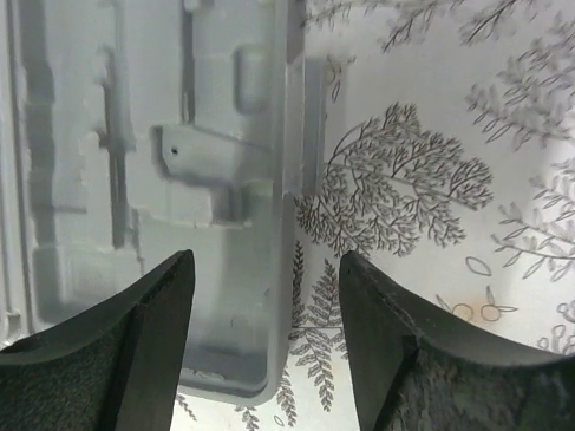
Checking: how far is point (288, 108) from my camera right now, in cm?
About 16.5 centimetres
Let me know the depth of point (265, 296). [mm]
About 187 millimetres
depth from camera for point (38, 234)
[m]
About 0.208 metres
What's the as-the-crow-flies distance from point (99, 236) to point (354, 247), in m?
About 0.109 metres
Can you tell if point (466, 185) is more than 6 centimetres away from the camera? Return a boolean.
True
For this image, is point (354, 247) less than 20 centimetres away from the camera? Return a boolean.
True
